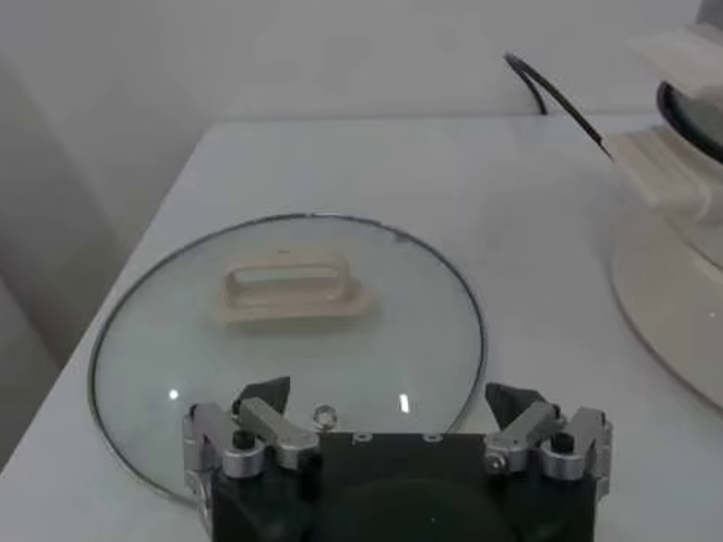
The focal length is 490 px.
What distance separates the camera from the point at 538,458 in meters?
0.149

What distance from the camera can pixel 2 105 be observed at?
618mm

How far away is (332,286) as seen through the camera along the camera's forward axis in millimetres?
333

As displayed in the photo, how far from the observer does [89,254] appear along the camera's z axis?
2.531 feet

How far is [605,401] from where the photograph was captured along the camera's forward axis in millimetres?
309

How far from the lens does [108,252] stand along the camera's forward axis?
771mm

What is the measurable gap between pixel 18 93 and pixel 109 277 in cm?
30.8

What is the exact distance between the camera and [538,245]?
0.432 metres

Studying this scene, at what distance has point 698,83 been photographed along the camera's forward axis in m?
0.218

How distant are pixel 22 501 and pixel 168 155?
49.9 cm

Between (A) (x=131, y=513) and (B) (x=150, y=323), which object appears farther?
(B) (x=150, y=323)

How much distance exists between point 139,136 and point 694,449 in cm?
68.0

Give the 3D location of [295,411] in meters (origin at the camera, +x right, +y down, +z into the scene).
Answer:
(-0.041, 0.088, 0.303)

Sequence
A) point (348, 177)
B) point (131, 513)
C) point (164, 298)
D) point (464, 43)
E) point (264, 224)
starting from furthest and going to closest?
1. point (464, 43)
2. point (348, 177)
3. point (264, 224)
4. point (164, 298)
5. point (131, 513)

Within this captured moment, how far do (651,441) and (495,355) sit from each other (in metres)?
0.105

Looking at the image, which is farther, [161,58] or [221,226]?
[161,58]

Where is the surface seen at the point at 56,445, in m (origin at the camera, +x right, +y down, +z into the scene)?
(-0.185, 0.106, 0.291)

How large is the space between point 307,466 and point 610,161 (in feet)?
1.746

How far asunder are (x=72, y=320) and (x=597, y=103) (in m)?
0.922

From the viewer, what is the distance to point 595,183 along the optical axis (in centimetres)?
50.9

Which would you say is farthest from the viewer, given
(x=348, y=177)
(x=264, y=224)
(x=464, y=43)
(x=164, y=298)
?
(x=464, y=43)

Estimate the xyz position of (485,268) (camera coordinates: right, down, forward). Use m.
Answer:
(0.104, -0.002, 0.409)
